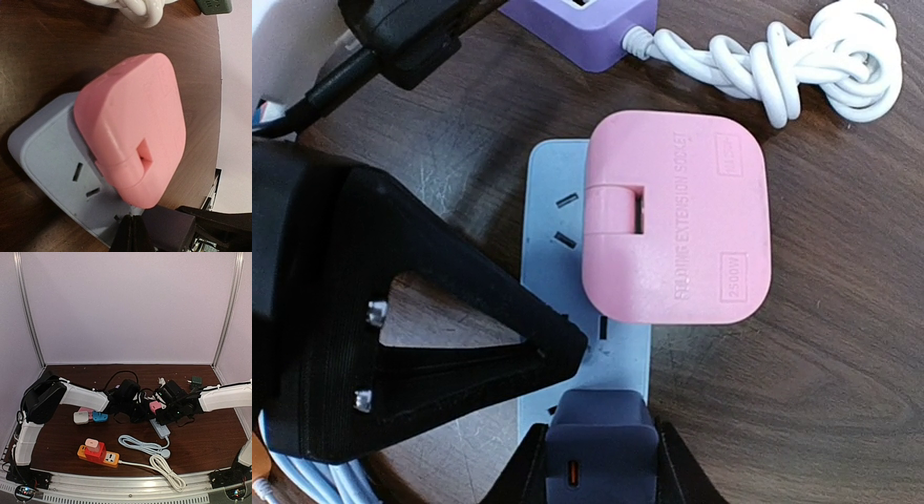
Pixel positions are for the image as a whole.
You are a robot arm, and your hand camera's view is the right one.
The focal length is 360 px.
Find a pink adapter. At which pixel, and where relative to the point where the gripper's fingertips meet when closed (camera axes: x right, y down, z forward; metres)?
(674, 230), offset (0.022, -0.060, 0.008)

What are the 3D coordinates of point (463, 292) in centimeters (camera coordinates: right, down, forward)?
(-2.7, 0.9, 7.2)

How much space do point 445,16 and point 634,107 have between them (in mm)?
101

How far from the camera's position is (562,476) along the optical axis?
3.02 inches

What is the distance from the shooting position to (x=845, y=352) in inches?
5.19

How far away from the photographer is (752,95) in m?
0.12

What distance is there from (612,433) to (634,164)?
0.07 meters

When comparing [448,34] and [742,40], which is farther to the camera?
[742,40]

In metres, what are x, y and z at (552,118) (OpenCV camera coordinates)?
(-0.018, -0.059, 0.153)

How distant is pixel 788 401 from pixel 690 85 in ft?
0.49

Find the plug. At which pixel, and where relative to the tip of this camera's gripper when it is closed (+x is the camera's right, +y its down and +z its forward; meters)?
(599,446), offset (0.000, -0.007, -0.014)

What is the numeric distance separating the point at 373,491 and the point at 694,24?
0.954 feet

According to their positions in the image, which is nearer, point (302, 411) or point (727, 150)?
point (302, 411)

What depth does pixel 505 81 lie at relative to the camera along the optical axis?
15.7 centimetres

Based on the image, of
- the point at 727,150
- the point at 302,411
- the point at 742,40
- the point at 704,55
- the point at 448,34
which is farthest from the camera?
the point at 742,40

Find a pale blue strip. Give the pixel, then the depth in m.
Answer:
[551,226], 0.118 m

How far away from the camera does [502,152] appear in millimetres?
152

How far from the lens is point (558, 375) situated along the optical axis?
100 mm

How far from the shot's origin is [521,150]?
151 mm

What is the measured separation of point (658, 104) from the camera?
5.93 inches
